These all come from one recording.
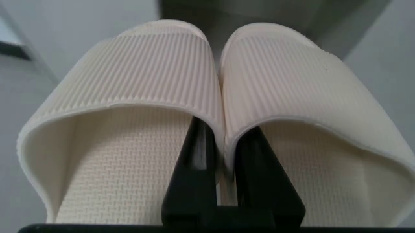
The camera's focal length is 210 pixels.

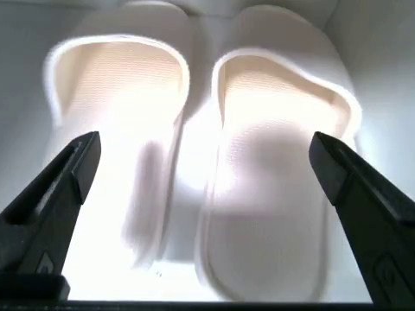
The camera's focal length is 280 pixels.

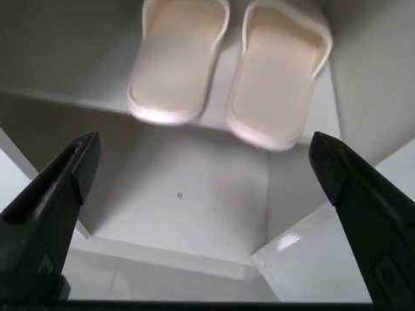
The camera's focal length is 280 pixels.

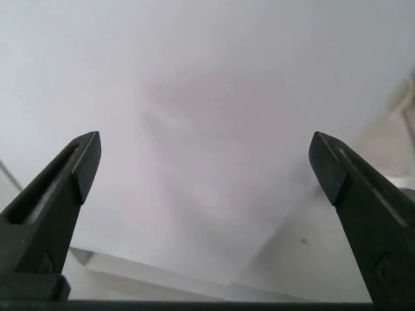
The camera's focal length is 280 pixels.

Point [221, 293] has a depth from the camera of 41.7 cm.
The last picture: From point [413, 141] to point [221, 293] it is 31.3 cm.
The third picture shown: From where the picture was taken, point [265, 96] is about 26.6 cm away.
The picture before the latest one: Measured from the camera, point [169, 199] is 44.7 cm away.
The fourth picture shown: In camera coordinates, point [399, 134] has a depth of 31.9 cm.
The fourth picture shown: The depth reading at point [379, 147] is 31.2 cm.
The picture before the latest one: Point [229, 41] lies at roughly 29.6 cm from the camera.
